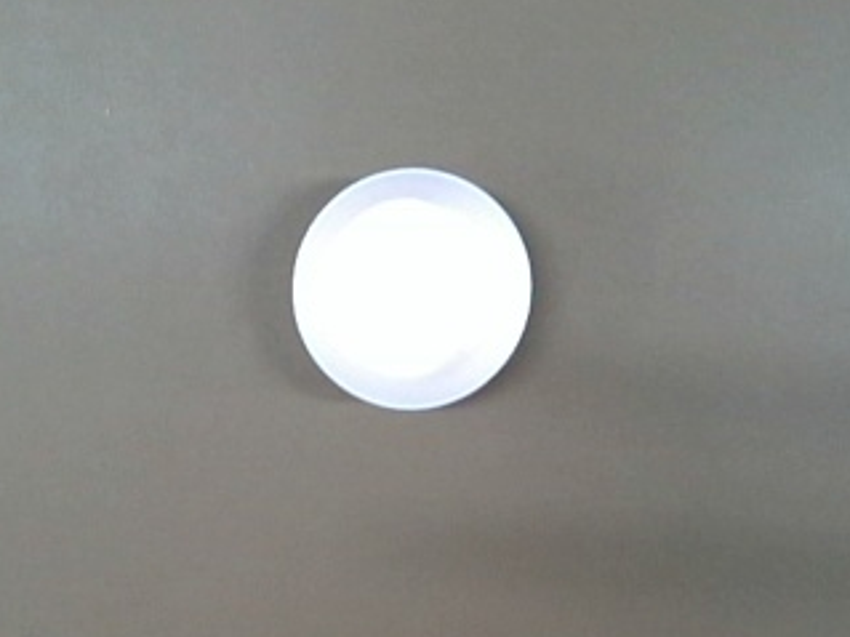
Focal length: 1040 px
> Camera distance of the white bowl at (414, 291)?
558 mm
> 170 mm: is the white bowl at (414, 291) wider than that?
no
